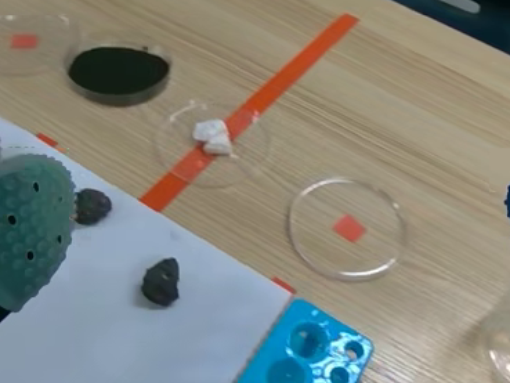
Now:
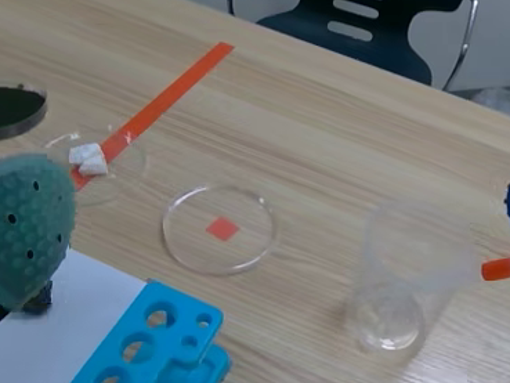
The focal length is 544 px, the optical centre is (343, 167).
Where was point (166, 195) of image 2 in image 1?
[291, 184]
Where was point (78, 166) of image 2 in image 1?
[202, 144]
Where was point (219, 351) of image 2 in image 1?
hidden
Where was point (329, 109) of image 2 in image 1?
[460, 100]
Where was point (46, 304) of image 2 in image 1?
[173, 296]
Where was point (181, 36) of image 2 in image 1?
[304, 4]
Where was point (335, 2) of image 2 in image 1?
out of view
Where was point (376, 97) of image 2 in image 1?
out of view
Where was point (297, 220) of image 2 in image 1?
[428, 226]
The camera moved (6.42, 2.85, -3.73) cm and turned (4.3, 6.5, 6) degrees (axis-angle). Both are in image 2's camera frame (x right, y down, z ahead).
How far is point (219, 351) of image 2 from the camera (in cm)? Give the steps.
In image 1: hidden, so can't triangulate
Depth by eye ≈ 35.5 cm
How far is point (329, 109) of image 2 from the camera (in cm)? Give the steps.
In image 1: (460, 100)
Lens distortion: small
With the camera's turn undone = (460, 100) rotated by (-4.3, -6.5, -6) degrees = (391, 134)
Shift in x = 391 - 329 = 62 px
Pixels from centre = 391 - 343 = 48 px
Depth = (focal length * move right - pixels from centre * move ahead) / shift = (544 * 6.42 - 48 * (-3.73)) / 62 = (3492.48 - (-179.04)) / 62 = 3671.52 / 62 = 59.2 cm
